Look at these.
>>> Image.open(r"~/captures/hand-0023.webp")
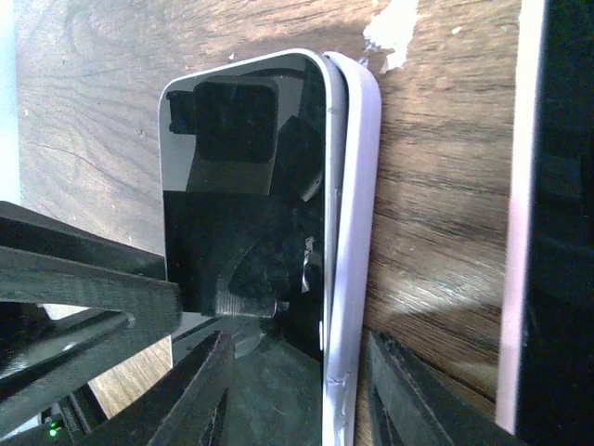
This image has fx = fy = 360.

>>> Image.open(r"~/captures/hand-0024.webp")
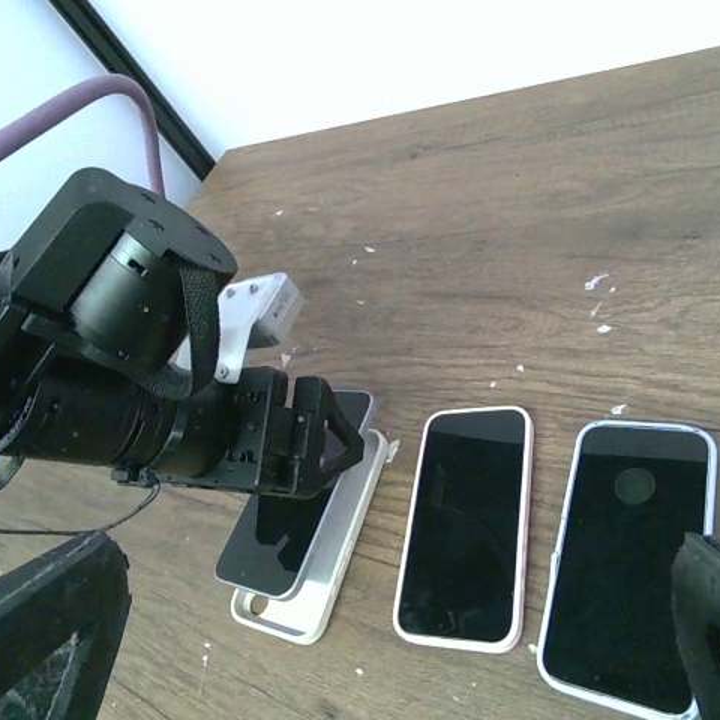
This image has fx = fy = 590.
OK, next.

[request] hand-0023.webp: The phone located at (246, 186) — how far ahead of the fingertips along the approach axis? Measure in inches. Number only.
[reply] 1.2
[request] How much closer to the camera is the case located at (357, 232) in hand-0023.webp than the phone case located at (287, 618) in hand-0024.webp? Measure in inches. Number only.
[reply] 11.5
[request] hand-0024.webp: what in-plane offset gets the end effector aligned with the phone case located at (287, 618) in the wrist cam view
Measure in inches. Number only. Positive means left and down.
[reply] 2.8, 9.6
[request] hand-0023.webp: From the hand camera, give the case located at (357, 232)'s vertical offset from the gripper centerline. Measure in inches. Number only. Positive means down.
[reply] -1.2
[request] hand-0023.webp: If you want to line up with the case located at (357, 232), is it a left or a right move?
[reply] right
